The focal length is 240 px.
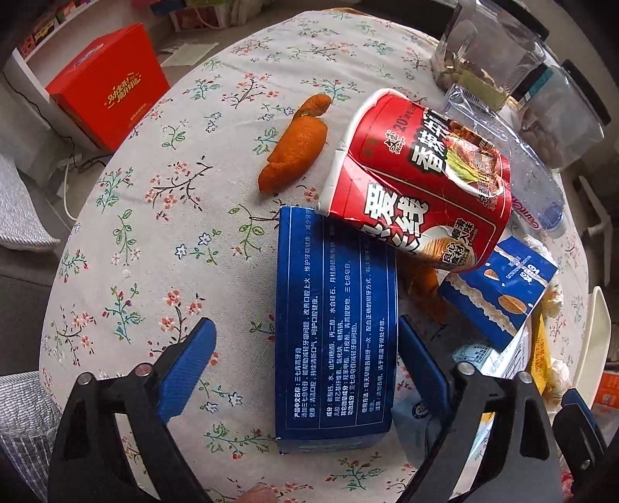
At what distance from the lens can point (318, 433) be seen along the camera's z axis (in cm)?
8.2

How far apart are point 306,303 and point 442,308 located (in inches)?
3.84

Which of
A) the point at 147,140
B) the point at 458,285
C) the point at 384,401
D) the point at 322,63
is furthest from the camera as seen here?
the point at 322,63

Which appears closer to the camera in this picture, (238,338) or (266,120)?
(238,338)

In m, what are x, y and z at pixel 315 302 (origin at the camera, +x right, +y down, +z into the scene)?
(0.004, 0.019, 0.098)

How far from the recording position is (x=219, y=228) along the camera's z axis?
145 millimetres

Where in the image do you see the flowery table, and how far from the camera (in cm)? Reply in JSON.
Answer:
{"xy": [155, 217], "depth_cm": 14.5}

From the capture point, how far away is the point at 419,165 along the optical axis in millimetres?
86

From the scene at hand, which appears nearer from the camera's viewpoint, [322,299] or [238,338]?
[322,299]

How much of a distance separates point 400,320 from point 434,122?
0.101 metres

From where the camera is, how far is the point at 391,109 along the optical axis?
95mm

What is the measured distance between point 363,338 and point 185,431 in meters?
0.135

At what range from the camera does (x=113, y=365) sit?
11.9cm

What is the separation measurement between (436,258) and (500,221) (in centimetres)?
3.7

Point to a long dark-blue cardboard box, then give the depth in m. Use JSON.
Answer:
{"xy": [336, 325], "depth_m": 0.096}

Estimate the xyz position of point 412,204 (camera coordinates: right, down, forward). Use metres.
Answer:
(0.046, -0.022, 0.092)

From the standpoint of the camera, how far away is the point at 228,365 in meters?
0.127

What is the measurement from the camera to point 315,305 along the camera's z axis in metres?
0.098

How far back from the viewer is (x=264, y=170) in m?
0.137
